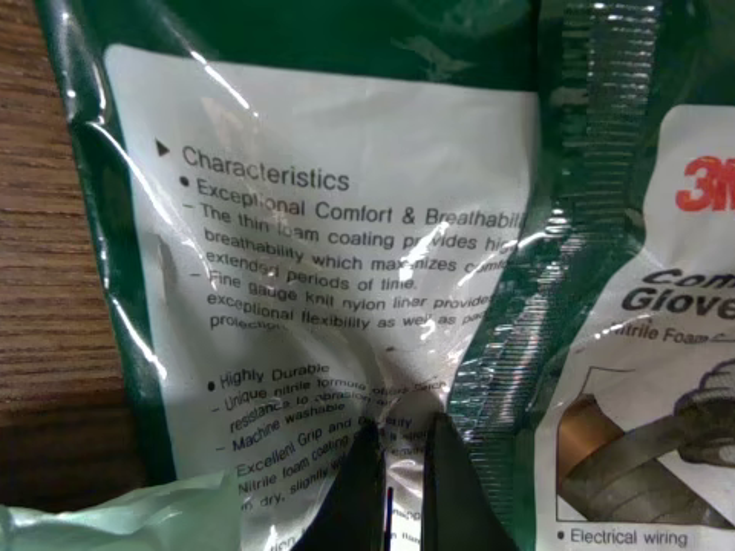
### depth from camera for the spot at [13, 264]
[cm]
roughly 6.7 centimeters

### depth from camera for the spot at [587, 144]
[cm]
roughly 8.0 centimeters

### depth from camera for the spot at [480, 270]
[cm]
roughly 8.8 centimeters

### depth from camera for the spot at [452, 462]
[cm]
roughly 7.7 centimeters

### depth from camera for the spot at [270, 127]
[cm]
roughly 6.8 centimeters

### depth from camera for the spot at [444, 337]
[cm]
roughly 9.3 centimeters

